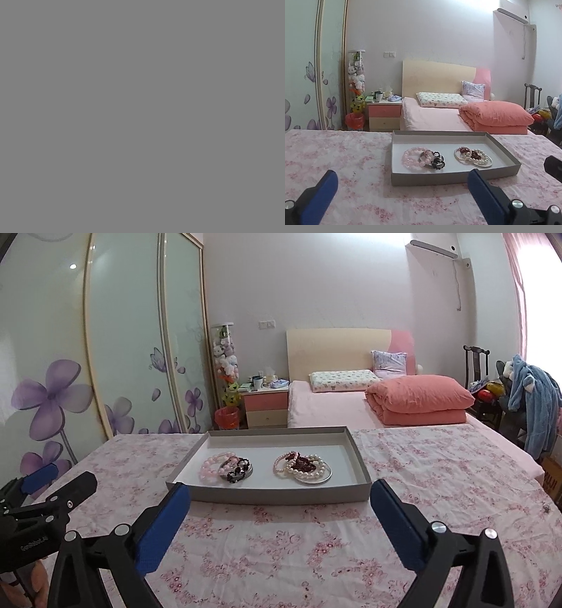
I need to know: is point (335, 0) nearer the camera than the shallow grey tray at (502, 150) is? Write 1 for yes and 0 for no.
0
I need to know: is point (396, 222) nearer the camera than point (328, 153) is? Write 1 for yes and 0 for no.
1
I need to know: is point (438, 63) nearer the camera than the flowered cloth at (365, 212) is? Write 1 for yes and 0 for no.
0
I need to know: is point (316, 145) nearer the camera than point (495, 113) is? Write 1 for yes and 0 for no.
1
